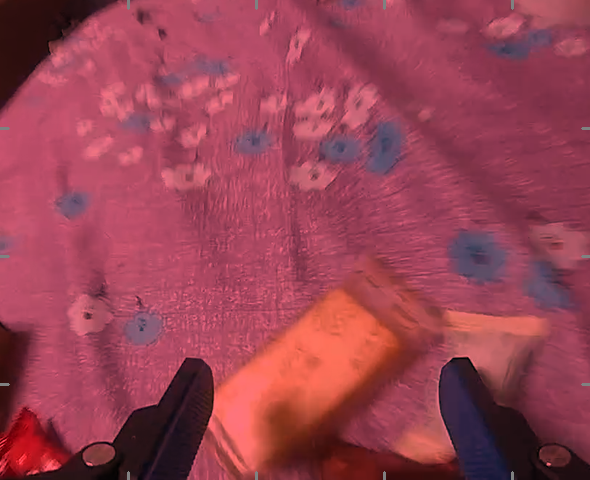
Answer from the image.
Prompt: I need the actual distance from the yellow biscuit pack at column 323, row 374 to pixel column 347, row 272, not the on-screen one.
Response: Approximately 4.5 cm

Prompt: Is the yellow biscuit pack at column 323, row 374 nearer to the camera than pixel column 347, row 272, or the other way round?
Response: The yellow biscuit pack at column 323, row 374

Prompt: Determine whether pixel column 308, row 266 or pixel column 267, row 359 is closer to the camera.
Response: Pixel column 267, row 359

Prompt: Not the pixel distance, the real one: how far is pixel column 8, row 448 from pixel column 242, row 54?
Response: Approximately 30.0 cm

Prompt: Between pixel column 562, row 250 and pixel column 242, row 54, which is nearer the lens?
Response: Pixel column 562, row 250

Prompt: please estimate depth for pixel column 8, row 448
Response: Approximately 14.8 cm

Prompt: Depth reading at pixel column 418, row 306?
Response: Approximately 15.1 cm

